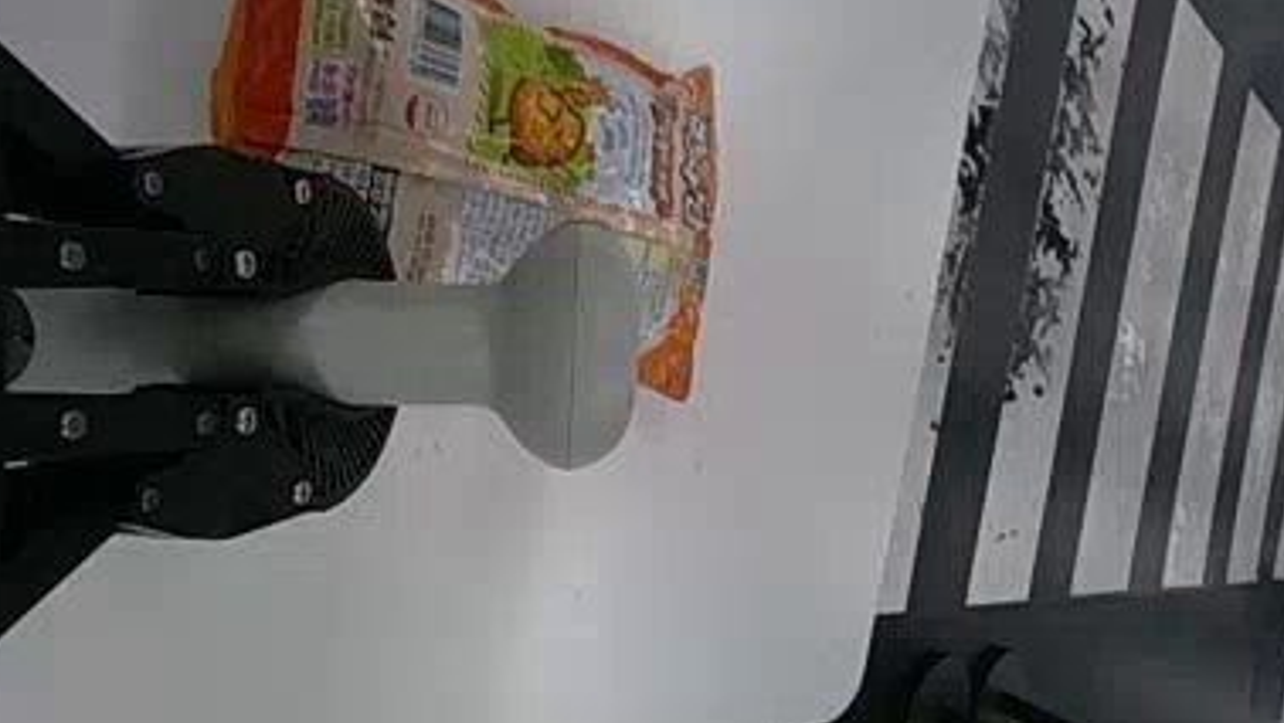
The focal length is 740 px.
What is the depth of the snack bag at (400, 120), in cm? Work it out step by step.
Real size ~ 21.0 cm
Edge pixels: (226, 53), (708, 240)
Size in the image = sqrt((708 - 226)**2 + (240 - 53)**2) = 517 px
Distance = focal length * real size / size in the image = 740 * 21.0 / 517 = 30.1 cm
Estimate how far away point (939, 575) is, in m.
2.067
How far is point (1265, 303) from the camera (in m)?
3.703
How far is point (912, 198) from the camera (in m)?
0.540
